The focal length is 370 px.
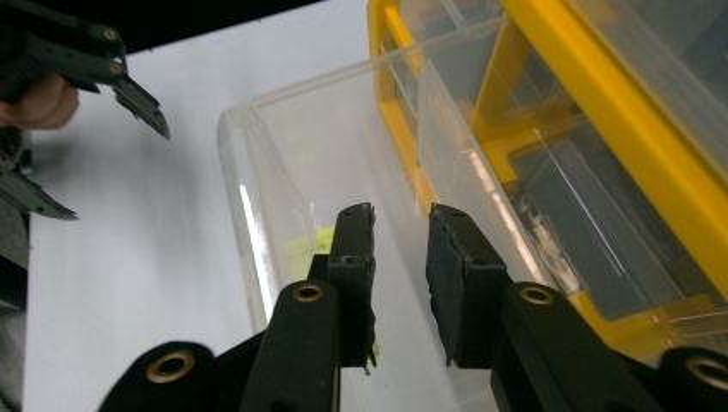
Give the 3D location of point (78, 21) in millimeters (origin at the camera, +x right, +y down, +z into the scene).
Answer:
(-175, -113, 227)

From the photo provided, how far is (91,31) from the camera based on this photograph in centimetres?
22.9

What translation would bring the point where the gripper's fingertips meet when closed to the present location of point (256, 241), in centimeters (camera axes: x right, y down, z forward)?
(-4.1, 0.4, 0.2)

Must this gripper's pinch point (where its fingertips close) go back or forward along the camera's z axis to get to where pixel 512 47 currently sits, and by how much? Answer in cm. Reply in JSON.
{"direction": "forward", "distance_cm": 3.2}

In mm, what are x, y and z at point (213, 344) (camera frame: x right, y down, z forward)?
(-115, 106, 285)

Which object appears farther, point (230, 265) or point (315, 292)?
point (230, 265)

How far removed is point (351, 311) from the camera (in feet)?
0.25

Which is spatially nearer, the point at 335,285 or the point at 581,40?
the point at 335,285

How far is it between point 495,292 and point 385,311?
0.737 feet

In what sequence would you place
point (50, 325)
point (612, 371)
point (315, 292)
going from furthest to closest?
1. point (50, 325)
2. point (315, 292)
3. point (612, 371)

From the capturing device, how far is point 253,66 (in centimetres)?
40.3

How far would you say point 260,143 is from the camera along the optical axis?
13.4 cm

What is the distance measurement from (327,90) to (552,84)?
10.9 centimetres

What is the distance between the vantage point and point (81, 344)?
0.29 m

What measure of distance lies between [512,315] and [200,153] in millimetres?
352

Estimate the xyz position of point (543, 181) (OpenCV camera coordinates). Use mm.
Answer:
(97, -13, 201)

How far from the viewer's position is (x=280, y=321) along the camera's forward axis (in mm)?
62

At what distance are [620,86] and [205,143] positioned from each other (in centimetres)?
34.7

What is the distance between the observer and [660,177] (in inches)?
3.65

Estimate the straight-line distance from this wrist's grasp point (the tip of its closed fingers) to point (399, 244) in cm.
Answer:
20.2

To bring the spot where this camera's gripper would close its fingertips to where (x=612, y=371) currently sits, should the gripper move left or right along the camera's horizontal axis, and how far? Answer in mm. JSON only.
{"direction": "right", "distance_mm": 26}

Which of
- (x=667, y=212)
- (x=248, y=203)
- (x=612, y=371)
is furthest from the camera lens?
(x=248, y=203)

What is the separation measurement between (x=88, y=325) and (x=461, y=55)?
335 mm

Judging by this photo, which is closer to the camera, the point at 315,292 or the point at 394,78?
the point at 315,292

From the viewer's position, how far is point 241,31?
42.4cm

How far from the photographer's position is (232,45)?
41.6 cm

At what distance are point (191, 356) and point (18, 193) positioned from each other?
22.3cm
